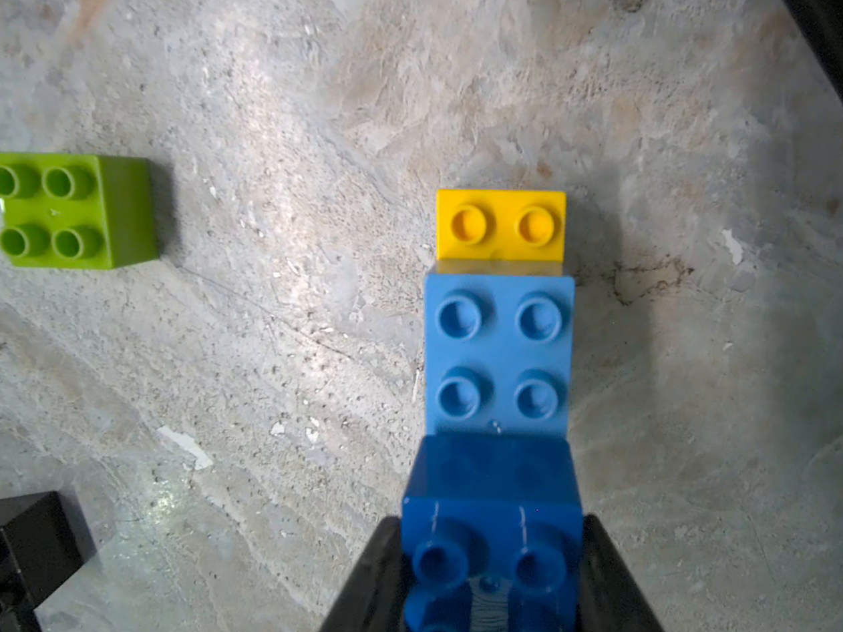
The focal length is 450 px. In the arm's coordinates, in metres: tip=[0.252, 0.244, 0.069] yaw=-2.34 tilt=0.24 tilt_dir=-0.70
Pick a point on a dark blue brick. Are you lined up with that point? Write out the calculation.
Dark blue brick: at (491, 484)
Spot straight below the gripper: (485, 539)
Error right in the image ~ 0.001 m
Error up in the image ~ 0.020 m
Image right, in the arm's axes = (cos(yaw), sin(yaw)) = (cos(-2.34), sin(-2.34)) = (-0.696, -0.718)
Image up, in the arm's axes = (-sin(yaw), cos(yaw)) = (0.718, -0.696)
Move = error right * image right + error up * image up = 0.001 * (-0.696, -0.718) + 0.020 * (0.718, -0.696) = (0.014, -0.015) m
Target = tip + move = (0.252, 0.244) + (0.014, -0.015) = (0.266, 0.229) m
Distance to move = sqrt(0.014**2 + (-0.015)**2) = 0.021 m
Lined up (within 0.02 m)? 0.021 >= 0.02, so no
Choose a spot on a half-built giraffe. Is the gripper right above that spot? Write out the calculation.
Half-built giraffe: at (498, 353)
Spot straight below the gripper: (485, 539)
Error right in the image ~ 0.002 m
Error up in the image ~ 0.037 m
Image right, in the arm's axes = (cos(yaw), sin(yaw)) = (cos(-2.34), sin(-2.34)) = (-0.696, -0.718)
Image up, in the arm's axes = (-sin(yaw), cos(yaw)) = (0.718, -0.696)
Move = error right * image right + error up * image up = 0.002 * (-0.696, -0.718) + 0.037 * (0.718, -0.696) = (0.025, -0.027) m
Target = tip + move = (0.252, 0.244) + (0.025, -0.027) = (0.277, 0.217) m
Distance to move = sqrt(0.025**2 + (-0.027)**2) = 0.037 m
Lined up (within 0.02 m)? 0.037 >= 0.02, so no
